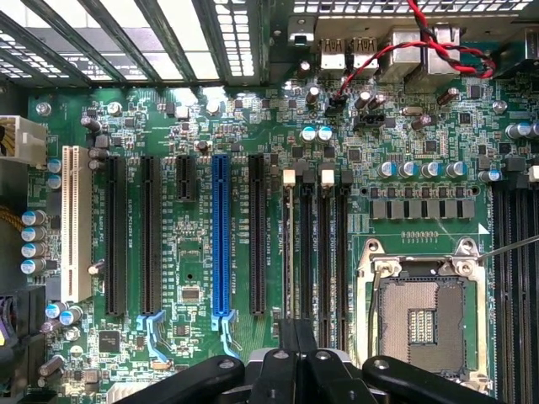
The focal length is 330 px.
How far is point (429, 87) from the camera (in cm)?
18.7
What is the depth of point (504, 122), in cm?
19.6
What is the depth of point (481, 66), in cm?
19.2
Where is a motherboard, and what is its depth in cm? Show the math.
Position in the image: (200, 218)
Endpoints: (26, 245), (495, 234)
Span in the image = sqrt((495 - 26)^2 + (245 - 234)^2) = 469 px
Real span ≈ 27.1 cm
Distance from the camera = focal length * real span / span in the image = 330 * 27.1 / 469 = 19.1 cm
